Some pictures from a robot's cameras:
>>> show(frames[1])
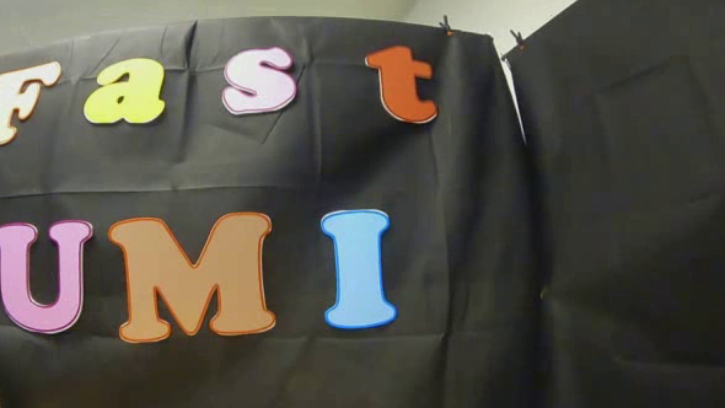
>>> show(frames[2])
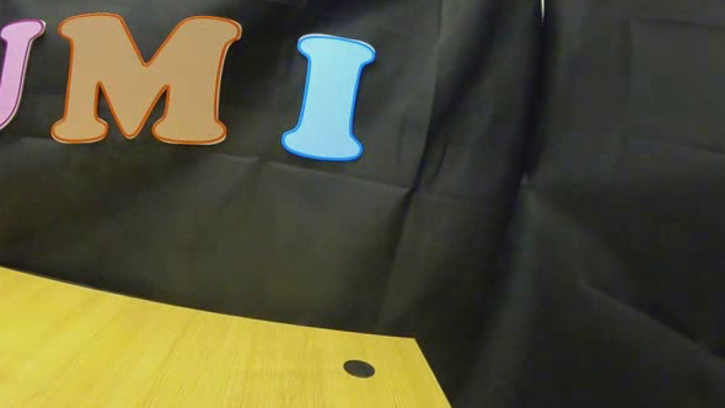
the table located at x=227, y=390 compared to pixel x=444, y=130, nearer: The table located at x=227, y=390
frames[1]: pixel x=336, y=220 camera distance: 0.922 m
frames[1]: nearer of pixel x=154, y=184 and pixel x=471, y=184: Pixel x=154, y=184
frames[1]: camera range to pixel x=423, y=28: 1.310 m
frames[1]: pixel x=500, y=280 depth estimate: 0.929 m
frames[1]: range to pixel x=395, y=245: 0.930 m
